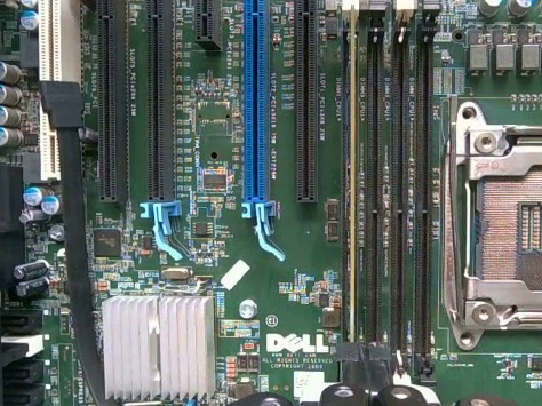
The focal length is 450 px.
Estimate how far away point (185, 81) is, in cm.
19.1
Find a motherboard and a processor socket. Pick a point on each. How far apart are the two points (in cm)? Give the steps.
Motherboard: at (309, 301), depth: about 19.1 cm
Processor socket: at (535, 223), depth: about 18.5 cm
Difference in the image plane: about 9.9 cm
Depth difference = 19.1 - 18.5 = 0.6 cm
Total distance = sqrt(difference in the image plane^2 + depth difference^2) = sqrt(9.9^2 + 0.6^2) = 9.9 cm
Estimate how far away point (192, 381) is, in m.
0.185
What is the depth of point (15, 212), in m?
0.185
